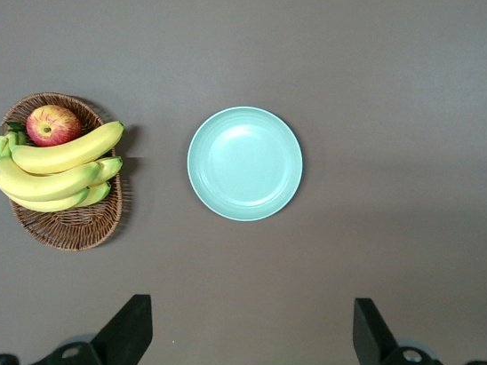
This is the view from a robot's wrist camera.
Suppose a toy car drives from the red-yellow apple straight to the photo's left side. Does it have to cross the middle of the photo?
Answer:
No.
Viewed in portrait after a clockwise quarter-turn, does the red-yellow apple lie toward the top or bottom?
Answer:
Top.
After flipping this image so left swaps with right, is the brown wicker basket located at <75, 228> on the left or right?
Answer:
Right.
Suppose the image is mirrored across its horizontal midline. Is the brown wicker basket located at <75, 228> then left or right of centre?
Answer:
Left.
